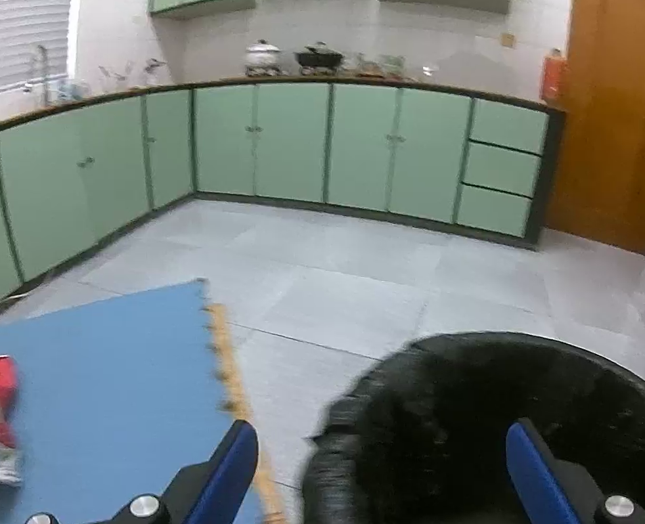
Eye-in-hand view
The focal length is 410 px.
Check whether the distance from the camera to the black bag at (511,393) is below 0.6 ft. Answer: No
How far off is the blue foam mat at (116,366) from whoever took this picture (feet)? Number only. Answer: 1.1
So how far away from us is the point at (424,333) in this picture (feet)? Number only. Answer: 4.1
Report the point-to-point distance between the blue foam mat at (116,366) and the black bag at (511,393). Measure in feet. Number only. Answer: 1.2
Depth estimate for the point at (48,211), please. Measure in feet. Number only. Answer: 5.0
